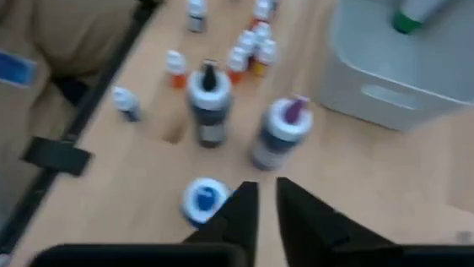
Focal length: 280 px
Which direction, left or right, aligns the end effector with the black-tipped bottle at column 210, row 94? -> Left.
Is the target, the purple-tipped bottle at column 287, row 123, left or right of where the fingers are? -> Right.
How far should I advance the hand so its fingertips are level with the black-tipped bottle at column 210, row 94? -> ~9.6 centimeters.
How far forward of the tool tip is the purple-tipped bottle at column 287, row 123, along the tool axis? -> ~8.5 centimeters.
